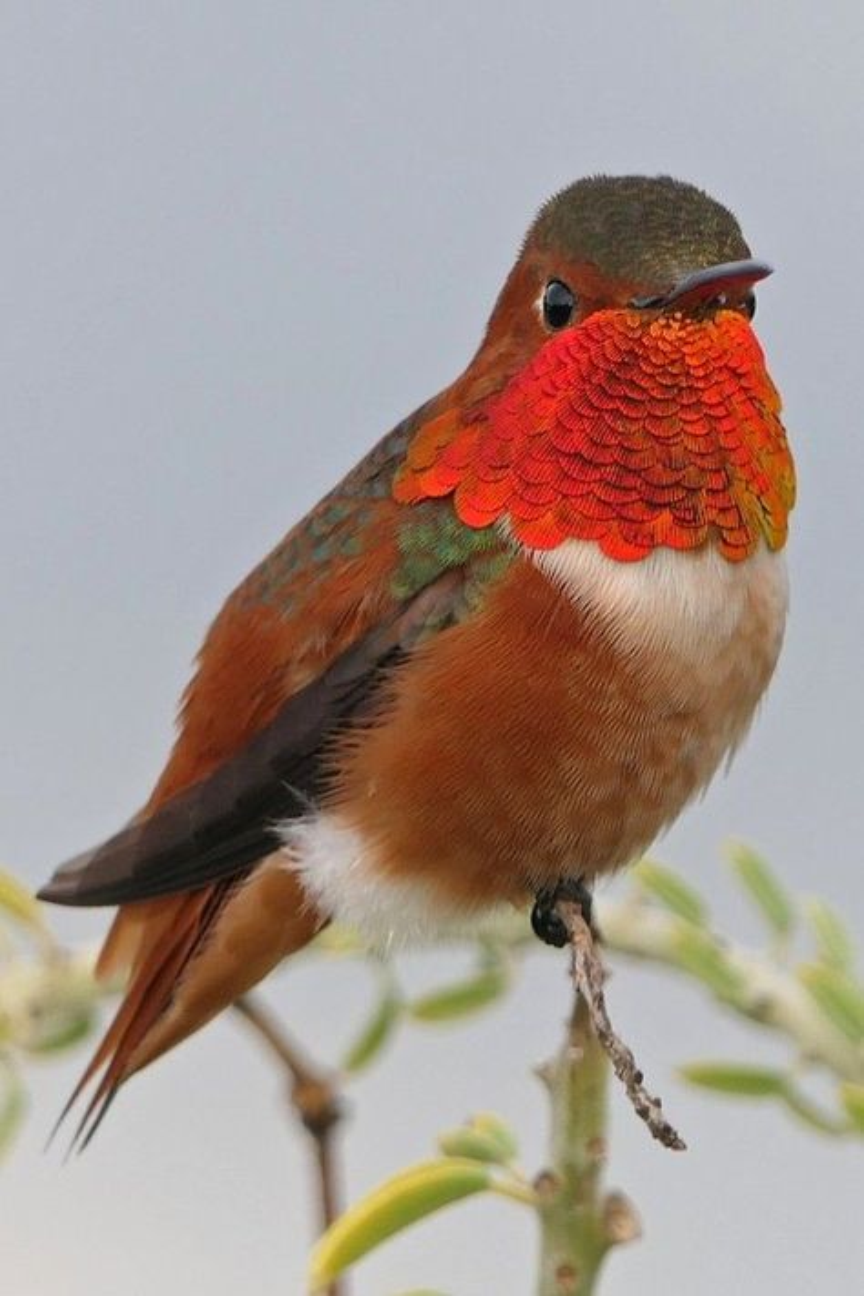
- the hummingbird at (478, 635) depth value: 21 cm
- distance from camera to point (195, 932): 22 cm
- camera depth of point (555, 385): 21 cm
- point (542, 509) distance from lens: 21 cm
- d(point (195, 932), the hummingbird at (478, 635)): 3 cm
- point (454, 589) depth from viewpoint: 21 cm
